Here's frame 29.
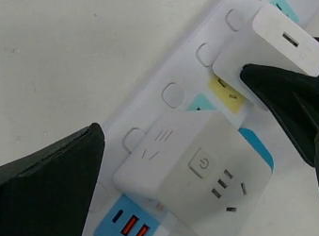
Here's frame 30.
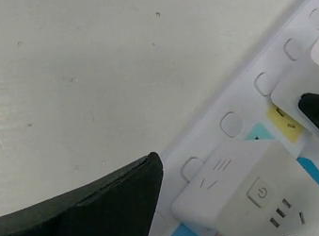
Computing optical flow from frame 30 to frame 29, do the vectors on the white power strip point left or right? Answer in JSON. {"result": "left"}
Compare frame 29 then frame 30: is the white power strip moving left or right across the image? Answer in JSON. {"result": "right"}
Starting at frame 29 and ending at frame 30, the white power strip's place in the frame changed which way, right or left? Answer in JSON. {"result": "right"}
